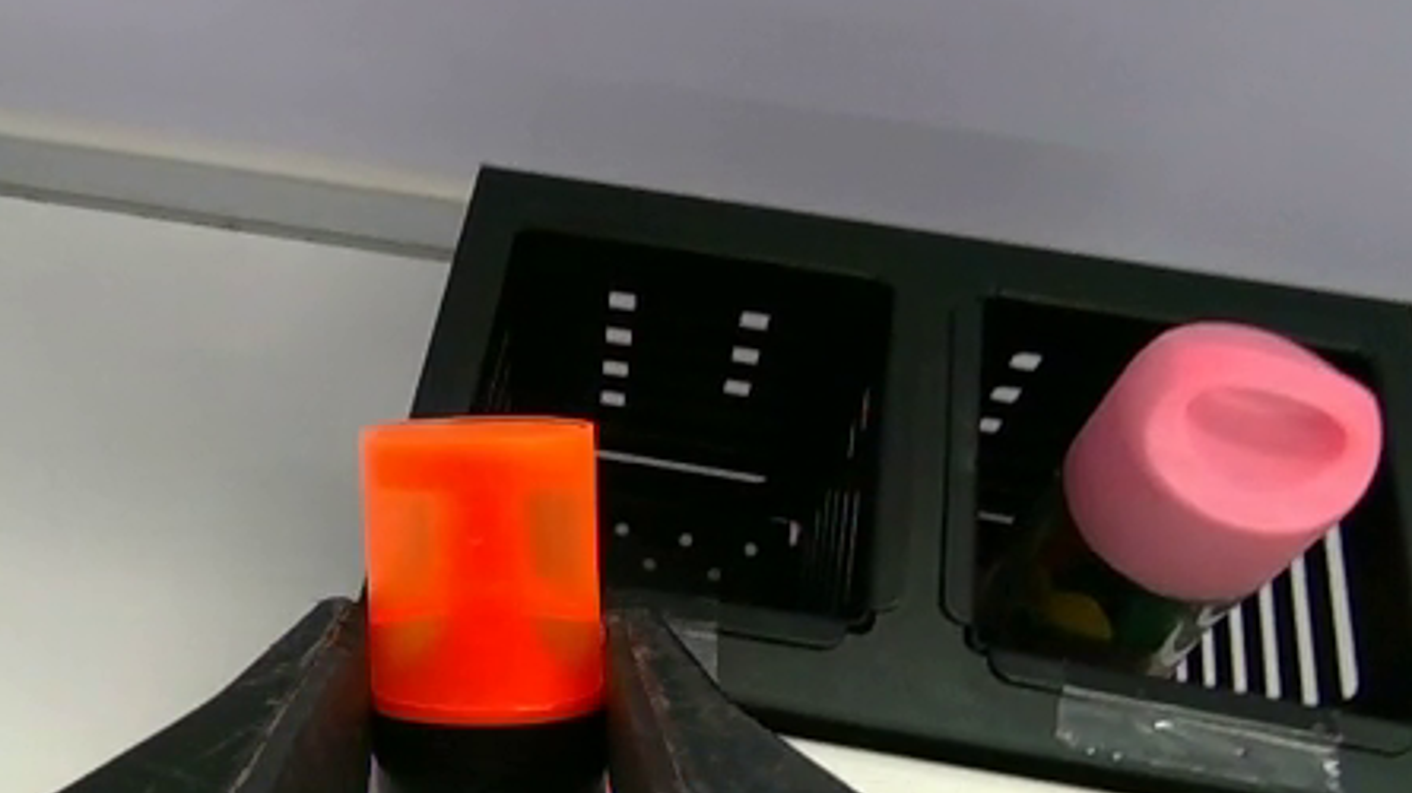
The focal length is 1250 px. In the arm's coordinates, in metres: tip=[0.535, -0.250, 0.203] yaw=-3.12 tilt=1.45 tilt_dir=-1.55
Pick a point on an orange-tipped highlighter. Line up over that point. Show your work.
Orange-tipped highlighter: at (477, 505)
Spot straight below the gripper: (490, 629)
Error right in the picture: about -0.001 m
Error up in the picture: about 0.000 m
Picture right, in the arm's axes = (cos(yaw), sin(yaw)) = (cos(-3.12), sin(-3.12)) = (-1.000, -0.022)
Picture up, in the arm's axes = (-sin(yaw), cos(yaw)) = (0.022, -1.000)
Move = error right * picture right + error up * picture up = -0.001 * (-1.000, -0.022) + 0.000 * (0.022, -1.000) = (0.001, 0.000) m
Target = tip + move = (0.535, -0.250) + (0.001, 0.000) = (0.536, -0.250) m
Length of the move = sqrt(0.001^2 + 0.000^2) = 0.001 m
Lined up to begin with (within 0.02 m)? 0.001 < 0.02, so yes
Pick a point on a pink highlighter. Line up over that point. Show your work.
Pink highlighter: at (1232, 445)
Spot straight below the gripper: (490, 629)
Error right in the picture: about 0.120 m
Error up in the picture: about 0.046 m
Picture right, in the arm's axes = (cos(yaw), sin(yaw)) = (cos(-3.12), sin(-3.12)) = (-1.000, -0.022)
Picture up, in the arm's axes = (-sin(yaw), cos(yaw)) = (0.022, -1.000)
Move = error right * picture right + error up * picture up = 0.120 * (-1.000, -0.022) + 0.046 * (0.022, -1.000) = (-0.119, -0.049) m
Target = tip + move = (0.535, -0.250) + (-0.119, -0.049) = (0.416, -0.299) m
Length of the move = sqrt((-0.119)^2 + (-0.049)^2) = 0.129 m
Lined up to begin with (within 0.02 m)? 0.129 >= 0.02, so no
